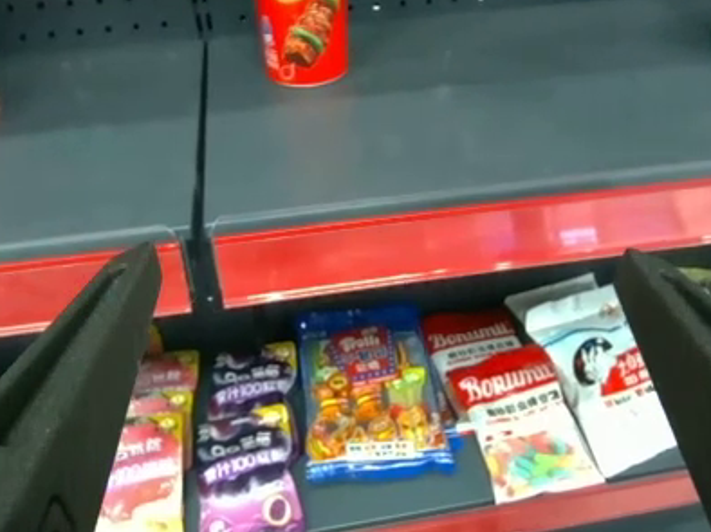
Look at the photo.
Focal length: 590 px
**Planning a pinch grasp on the snack packets at 367,401: how wide is it? Give it in cm. Number only.**
15.4

**What's the distance to the snack packets at 367,401 from the camera position? Give it in cm. Number only.**
68.1

